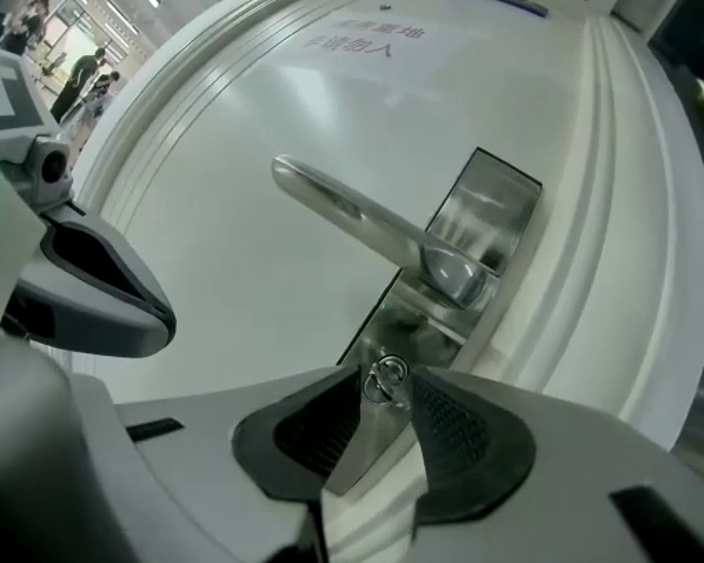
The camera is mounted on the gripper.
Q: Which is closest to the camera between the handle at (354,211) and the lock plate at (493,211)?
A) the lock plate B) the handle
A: B) the handle
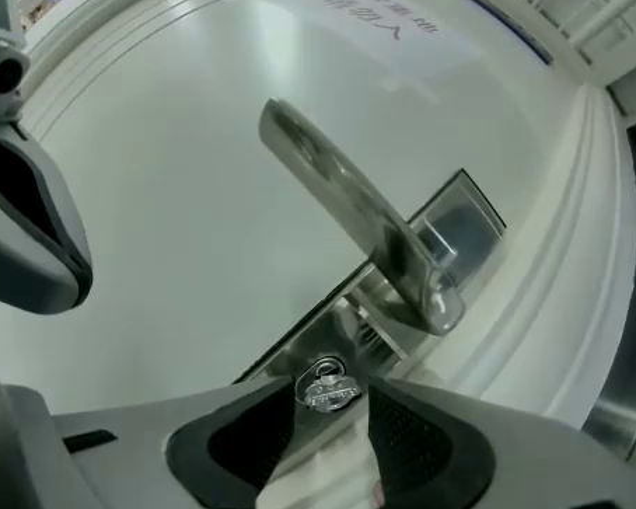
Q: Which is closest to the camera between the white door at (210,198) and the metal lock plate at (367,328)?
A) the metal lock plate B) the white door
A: A) the metal lock plate
